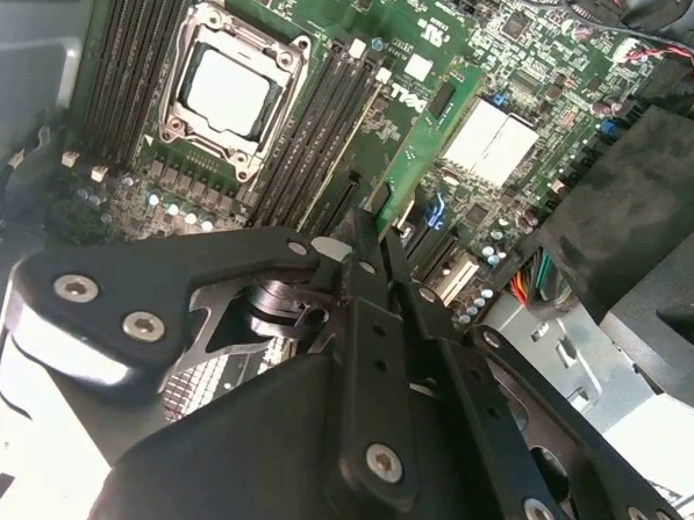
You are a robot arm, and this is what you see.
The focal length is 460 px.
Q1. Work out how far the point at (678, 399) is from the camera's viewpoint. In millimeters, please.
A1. Approx. 200 millimeters

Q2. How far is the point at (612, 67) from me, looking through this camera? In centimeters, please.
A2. Approx. 27.1 centimeters

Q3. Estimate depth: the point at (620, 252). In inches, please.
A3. Approx. 8.9 inches

